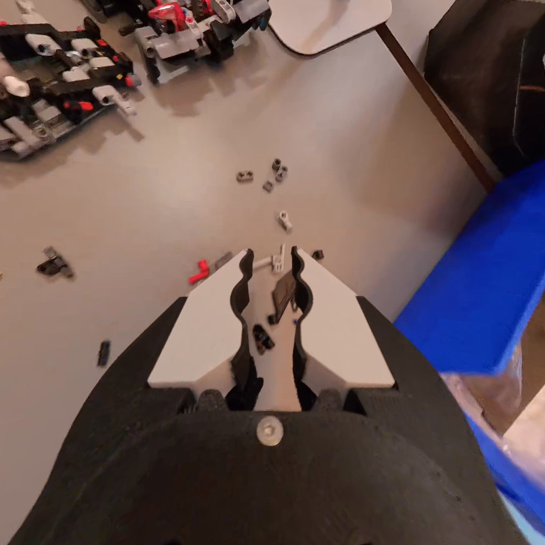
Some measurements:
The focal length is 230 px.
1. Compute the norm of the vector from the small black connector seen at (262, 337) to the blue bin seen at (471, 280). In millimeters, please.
Just about 168 mm.
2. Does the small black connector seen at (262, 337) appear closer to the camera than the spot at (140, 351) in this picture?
No.
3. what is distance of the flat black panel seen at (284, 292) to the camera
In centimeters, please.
Its depth is about 19.4 cm.
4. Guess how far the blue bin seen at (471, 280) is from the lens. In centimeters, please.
Around 17.6 cm.
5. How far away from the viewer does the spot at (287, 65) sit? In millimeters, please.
230 mm from the camera.
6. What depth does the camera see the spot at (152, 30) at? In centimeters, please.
It's about 16.8 cm away.
